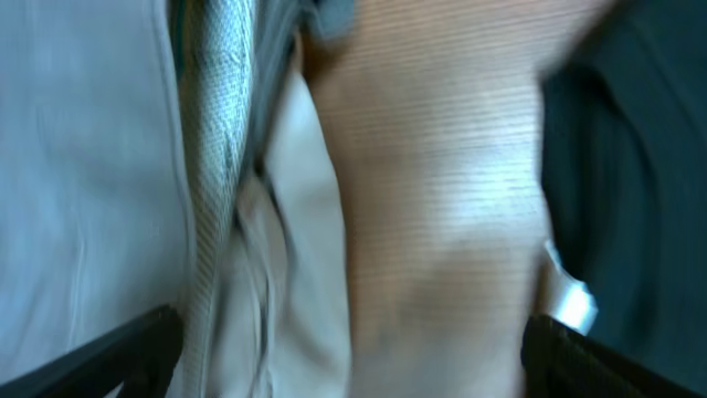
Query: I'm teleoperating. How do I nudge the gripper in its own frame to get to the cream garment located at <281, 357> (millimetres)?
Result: left 32 mm, down 62 mm, forward 42 mm
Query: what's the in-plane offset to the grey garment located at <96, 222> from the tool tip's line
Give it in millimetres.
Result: left 69 mm, up 24 mm
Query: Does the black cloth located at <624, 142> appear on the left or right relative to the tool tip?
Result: right
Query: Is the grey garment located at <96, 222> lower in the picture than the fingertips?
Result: no
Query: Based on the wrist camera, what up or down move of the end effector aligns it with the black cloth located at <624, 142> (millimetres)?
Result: up 27 mm
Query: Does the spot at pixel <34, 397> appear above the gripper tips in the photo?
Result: no
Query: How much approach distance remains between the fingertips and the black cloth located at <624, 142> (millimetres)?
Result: about 79 mm
